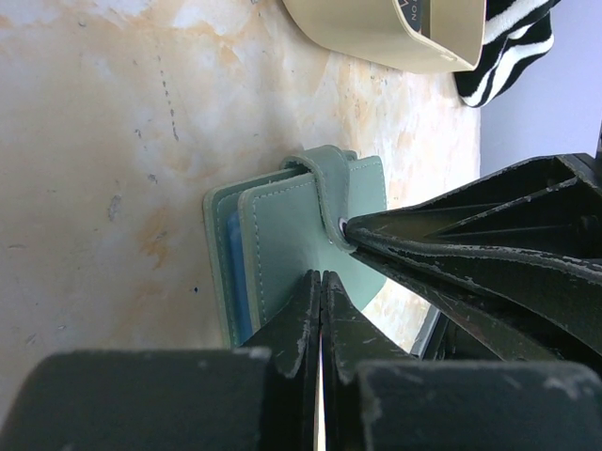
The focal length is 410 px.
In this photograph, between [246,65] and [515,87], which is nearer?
[246,65]

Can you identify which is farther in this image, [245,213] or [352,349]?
[245,213]

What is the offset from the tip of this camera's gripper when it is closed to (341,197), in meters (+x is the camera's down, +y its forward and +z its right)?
(-0.030, 0.011, 0.009)

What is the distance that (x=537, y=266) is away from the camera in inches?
3.79

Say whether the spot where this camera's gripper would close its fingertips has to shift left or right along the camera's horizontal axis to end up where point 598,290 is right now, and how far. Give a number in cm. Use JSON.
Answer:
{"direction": "right", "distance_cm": 5.5}

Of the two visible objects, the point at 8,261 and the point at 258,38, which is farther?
the point at 258,38

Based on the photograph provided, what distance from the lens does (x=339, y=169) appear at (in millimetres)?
157

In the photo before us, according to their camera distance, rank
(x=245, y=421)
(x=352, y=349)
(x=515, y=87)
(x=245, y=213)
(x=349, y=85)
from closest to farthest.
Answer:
(x=245, y=421)
(x=352, y=349)
(x=245, y=213)
(x=349, y=85)
(x=515, y=87)

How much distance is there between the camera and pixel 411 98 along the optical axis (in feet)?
0.92

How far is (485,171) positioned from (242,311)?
23.62 inches

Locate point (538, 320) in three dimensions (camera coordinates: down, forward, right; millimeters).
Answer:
(26, 105, 64)

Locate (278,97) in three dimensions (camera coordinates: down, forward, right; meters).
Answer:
(-0.047, 0.150, -0.008)

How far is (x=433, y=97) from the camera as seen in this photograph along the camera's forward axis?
329 mm

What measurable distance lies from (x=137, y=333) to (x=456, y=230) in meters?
0.10

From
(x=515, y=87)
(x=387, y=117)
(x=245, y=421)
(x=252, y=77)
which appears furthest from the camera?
(x=515, y=87)

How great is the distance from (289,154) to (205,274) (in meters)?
0.06

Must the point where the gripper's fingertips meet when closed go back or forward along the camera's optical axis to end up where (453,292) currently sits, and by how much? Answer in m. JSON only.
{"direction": "back", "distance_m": 0.023}

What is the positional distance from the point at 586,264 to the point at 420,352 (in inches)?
11.05

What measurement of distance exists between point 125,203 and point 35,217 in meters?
0.02

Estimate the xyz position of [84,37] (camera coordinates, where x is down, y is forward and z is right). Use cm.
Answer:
(-4.1, 8.9, -4.7)

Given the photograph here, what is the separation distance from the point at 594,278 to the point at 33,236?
0.383 ft

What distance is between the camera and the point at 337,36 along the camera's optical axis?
0.15 m

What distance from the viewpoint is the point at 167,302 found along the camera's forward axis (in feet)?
0.38

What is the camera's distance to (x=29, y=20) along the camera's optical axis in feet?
0.26

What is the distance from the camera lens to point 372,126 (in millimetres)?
226

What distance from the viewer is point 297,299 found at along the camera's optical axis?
109 millimetres

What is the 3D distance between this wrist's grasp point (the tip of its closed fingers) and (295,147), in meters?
0.05
